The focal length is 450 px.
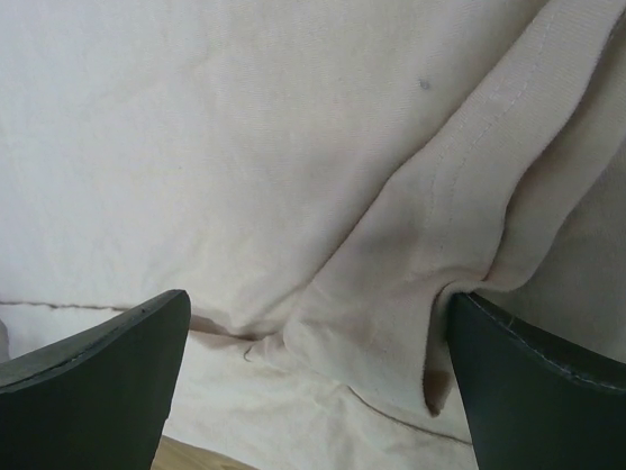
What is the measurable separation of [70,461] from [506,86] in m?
0.131

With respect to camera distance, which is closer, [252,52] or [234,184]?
[252,52]

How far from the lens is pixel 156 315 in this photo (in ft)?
0.399

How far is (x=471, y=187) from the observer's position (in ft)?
0.422

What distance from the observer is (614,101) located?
10.6 cm

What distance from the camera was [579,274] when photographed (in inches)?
5.03

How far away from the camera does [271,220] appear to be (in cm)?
20.1

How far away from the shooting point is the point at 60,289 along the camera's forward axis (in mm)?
402

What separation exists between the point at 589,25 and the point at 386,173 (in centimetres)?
7.3

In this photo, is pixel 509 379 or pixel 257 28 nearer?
pixel 509 379

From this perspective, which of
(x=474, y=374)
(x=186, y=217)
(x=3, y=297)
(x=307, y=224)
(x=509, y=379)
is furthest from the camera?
(x=3, y=297)

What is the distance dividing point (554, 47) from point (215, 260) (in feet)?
0.602

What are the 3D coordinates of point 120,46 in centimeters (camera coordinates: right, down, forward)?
(-9.5, -9.3, 22.3)

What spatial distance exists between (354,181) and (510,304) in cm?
6.9

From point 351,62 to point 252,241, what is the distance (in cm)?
9.8

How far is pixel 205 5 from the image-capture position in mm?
179

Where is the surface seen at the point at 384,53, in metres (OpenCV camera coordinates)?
(0.023, -0.058, 0.141)

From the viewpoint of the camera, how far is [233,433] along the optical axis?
0.978ft

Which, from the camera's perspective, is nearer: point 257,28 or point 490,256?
point 490,256

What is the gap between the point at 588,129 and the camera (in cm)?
11.2

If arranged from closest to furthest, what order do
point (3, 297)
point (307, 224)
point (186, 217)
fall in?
1. point (307, 224)
2. point (186, 217)
3. point (3, 297)

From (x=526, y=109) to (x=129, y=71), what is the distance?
191 mm

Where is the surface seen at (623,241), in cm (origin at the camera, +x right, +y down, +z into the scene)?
(8.5, 0.2, 11.8)
